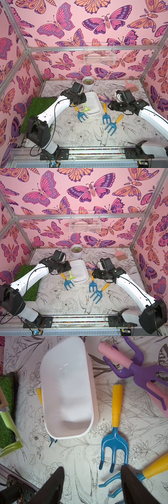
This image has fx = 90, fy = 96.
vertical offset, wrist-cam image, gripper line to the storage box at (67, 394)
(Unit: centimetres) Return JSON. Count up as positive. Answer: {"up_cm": 1.1}
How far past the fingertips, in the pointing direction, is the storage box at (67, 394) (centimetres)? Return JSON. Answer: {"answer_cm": 26.2}
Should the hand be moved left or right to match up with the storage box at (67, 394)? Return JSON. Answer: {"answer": "left"}
